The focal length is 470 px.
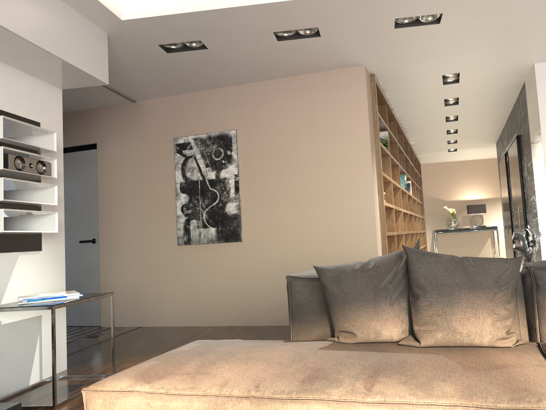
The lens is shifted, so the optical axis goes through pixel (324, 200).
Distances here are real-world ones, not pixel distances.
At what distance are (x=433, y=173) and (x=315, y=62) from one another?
757cm

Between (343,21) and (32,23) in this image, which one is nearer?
(32,23)

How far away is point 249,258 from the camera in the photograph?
15.8 feet

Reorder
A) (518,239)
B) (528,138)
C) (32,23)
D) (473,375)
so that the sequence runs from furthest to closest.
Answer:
(528,138) > (32,23) > (518,239) > (473,375)

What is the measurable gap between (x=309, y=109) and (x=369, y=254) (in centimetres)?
156

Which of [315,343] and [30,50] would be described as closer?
[315,343]

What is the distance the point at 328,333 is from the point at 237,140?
320cm

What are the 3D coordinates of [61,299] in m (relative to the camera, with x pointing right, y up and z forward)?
(-1.60, -0.60, 2.85)

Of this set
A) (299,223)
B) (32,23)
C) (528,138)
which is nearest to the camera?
(32,23)

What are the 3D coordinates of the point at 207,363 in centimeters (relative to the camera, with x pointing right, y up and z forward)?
(-43, -60, 173)

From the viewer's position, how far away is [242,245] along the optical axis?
15.9 feet

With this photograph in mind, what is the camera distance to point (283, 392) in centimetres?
143

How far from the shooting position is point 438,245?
37.1ft

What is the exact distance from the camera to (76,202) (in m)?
5.51

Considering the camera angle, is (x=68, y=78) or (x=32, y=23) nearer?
(x=32, y=23)

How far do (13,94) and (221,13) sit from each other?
1492 mm

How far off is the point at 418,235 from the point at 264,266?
5.05 metres

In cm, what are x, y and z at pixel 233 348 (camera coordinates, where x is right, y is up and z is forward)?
(-37, -60, 192)

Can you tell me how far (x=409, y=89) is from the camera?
546 centimetres

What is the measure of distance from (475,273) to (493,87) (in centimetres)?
437

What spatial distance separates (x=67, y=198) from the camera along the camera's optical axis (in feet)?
18.2

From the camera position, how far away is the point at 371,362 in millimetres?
1562

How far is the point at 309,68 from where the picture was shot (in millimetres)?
4593
